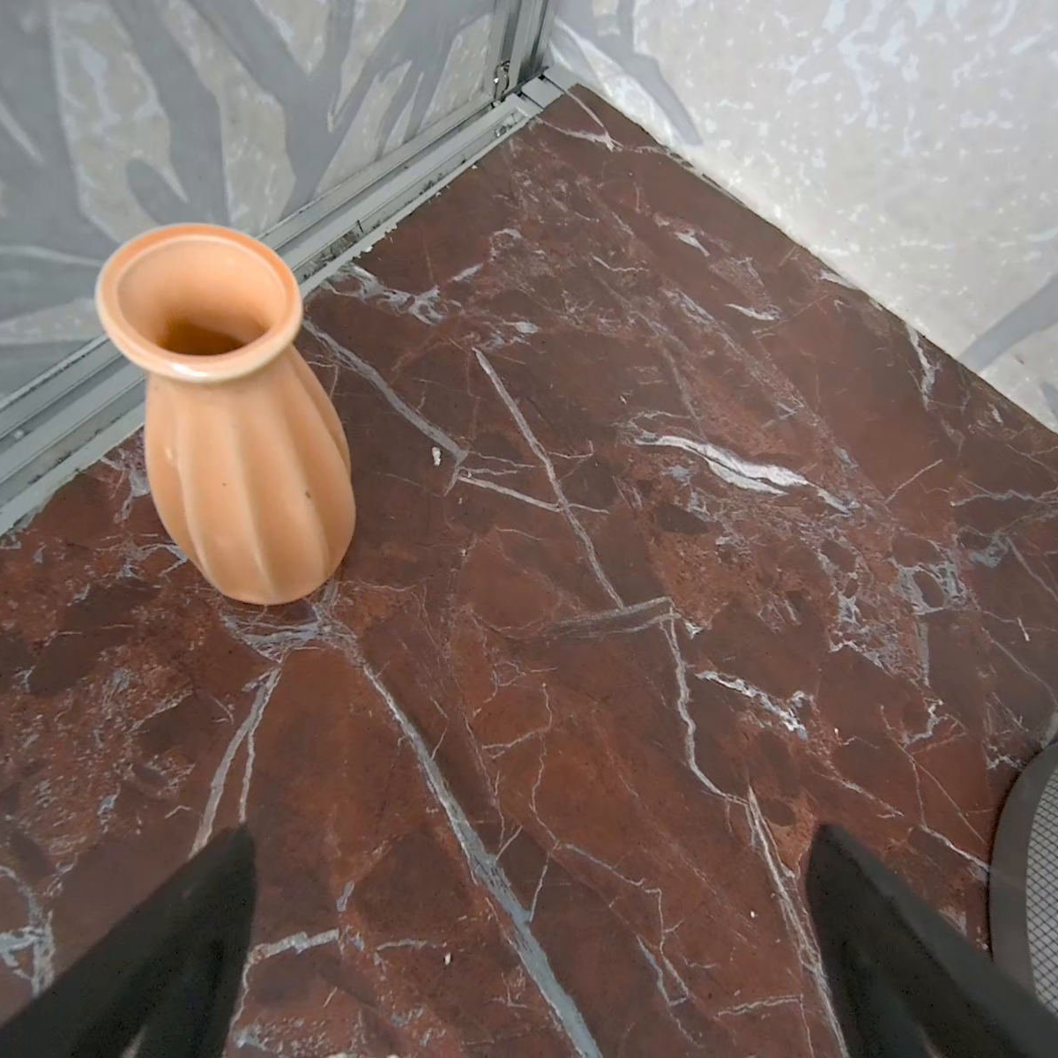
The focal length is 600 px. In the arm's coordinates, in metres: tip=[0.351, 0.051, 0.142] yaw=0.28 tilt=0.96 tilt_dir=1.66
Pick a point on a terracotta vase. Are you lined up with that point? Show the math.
Terracotta vase: at (199, 299)
Where the gripper would land if lowered straight down: (423, 859)
Offset right in the picture ≈ -0.073 m
Offset up in the picture ≈ 0.108 m
Picture right, in the arm's axes = (cos(yaw), sin(yaw)) = (cos(0.28), sin(0.28)) = (0.961, 0.276)
Picture up, in the arm's axes = (-sin(yaw), cos(yaw)) = (-0.276, 0.961)
Move = offset right × picture right + offset up × picture up = -0.073 × (0.961, 0.276) + 0.108 × (-0.276, 0.961) = (-0.100, 0.084) m
Goal = tip + move = (0.351, 0.051) + (-0.100, 0.084) = (0.251, 0.135) m
Distance to move = √((-0.100)² + 0.084²) = 0.131 m
Lined up (within 0.02 m)? 0.131 ≥ 0.02, so no
